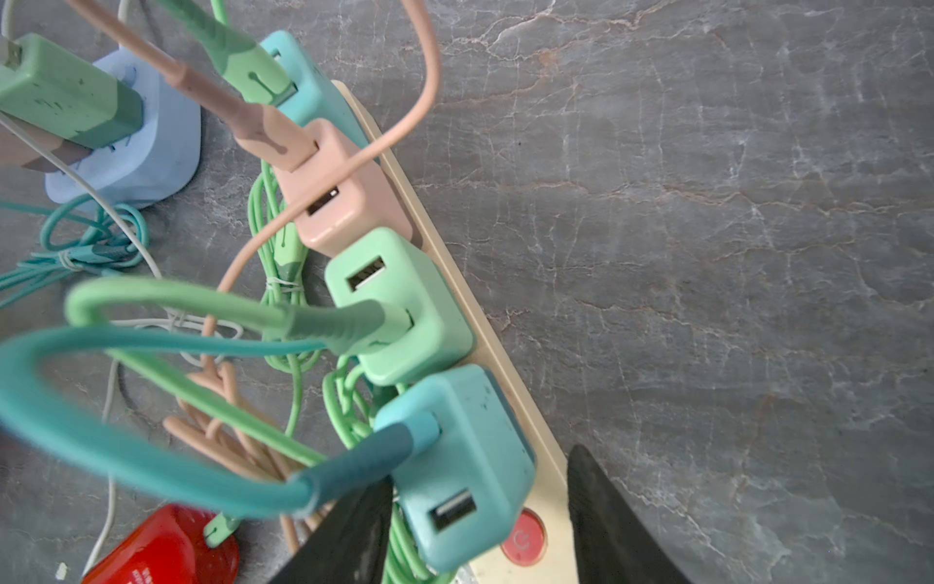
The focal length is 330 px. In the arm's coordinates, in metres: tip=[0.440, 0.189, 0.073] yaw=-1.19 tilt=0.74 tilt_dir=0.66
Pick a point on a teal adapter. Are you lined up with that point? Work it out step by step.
Teal adapter: pixel (465, 483)
Spot straight below the gripper: (475, 470)
Gap right in the picture ≈ 0.000 m
Gap up in the picture ≈ -0.001 m
Picture right, in the arm's axes = (cos(yaw), sin(yaw)) = (cos(-1.19), sin(-1.19)) = (0.372, -0.928)
Picture up, in the arm's axes = (-sin(yaw), cos(yaw)) = (0.928, 0.372)
Move = gap right × picture right + gap up × picture up = 0.000 × (0.372, -0.928) + (-0.001) × (0.928, 0.372) = (-0.001, 0.000) m
Goal = tip + move = (0.440, 0.189) + (-0.001, 0.000) = (0.439, 0.189) m
Length of the move = √((-0.001)² + 0.000²) = 0.001 m
Lined up (within 0.02 m)? 0.001 < 0.02, so yes
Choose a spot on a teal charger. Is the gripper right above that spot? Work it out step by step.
Teal charger: pixel (316, 102)
Spot straight below the gripper: (475, 470)
Gap right in the picture ≈ -0.061 m
Gap up in the picture ≈ 0.119 m
Picture right, in the arm's axes = (cos(yaw), sin(yaw)) = (cos(-1.19), sin(-1.19)) = (0.372, -0.928)
Picture up, in the arm's axes = (-sin(yaw), cos(yaw)) = (0.928, 0.372)
Move = gap right × picture right + gap up × picture up = -0.061 × (0.372, -0.928) + 0.119 × (0.928, 0.372) = (0.088, 0.101) m
Goal = tip + move = (0.440, 0.189) + (0.088, 0.101) = (0.528, 0.290) m
Length of the move = √(0.088² + 0.101²) = 0.134 m
Lined up (within 0.02 m)? 0.134 ≥ 0.02, so no
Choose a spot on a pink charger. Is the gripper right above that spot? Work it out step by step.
Pink charger: pixel (358, 208)
Spot straight below the gripper: (475, 470)
Gap right in the picture ≈ -0.040 m
Gap up in the picture ≈ 0.076 m
Picture right, in the arm's axes = (cos(yaw), sin(yaw)) = (cos(-1.19), sin(-1.19)) = (0.372, -0.928)
Picture up, in the arm's axes = (-sin(yaw), cos(yaw)) = (0.928, 0.372)
Move = gap right × picture right + gap up × picture up = -0.040 × (0.372, -0.928) + 0.076 × (0.928, 0.372) = (0.056, 0.065) m
Goal = tip + move = (0.440, 0.189) + (0.056, 0.065) = (0.496, 0.254) m
Length of the move = √(0.056² + 0.065²) = 0.086 m
Lined up (within 0.02 m)? 0.086 ≥ 0.02, so no
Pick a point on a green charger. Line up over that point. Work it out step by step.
Green charger: pixel (95, 100)
Spot straight below the gripper: (475, 470)
Gap right in the picture ≈ -0.216 m
Gap up in the picture ≈ 0.158 m
Picture right, in the arm's axes = (cos(yaw), sin(yaw)) = (cos(-1.19), sin(-1.19)) = (0.372, -0.928)
Picture up, in the arm's axes = (-sin(yaw), cos(yaw)) = (0.928, 0.372)
Move = gap right × picture right + gap up × picture up = -0.216 × (0.372, -0.928) + 0.158 × (0.928, 0.372) = (0.066, 0.259) m
Goal = tip + move = (0.440, 0.189) + (0.066, 0.259) = (0.506, 0.448) m
Length of the move = √(0.066² + 0.259²) = 0.267 m
Already lined up (within 0.02 m)? 0.267 ≥ 0.02, so no
